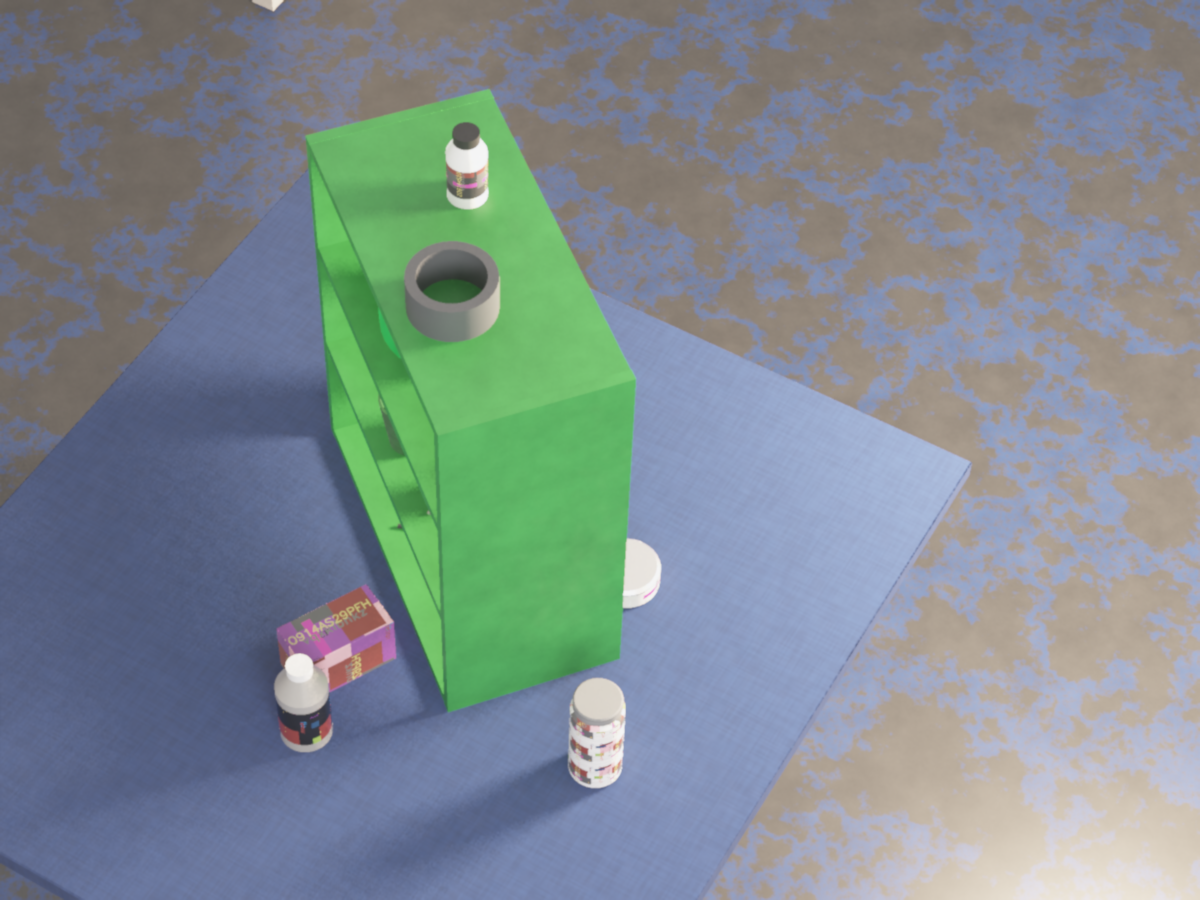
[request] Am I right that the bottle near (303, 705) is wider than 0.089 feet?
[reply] Yes.
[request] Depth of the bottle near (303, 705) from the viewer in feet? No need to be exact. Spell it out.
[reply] Ten feet.
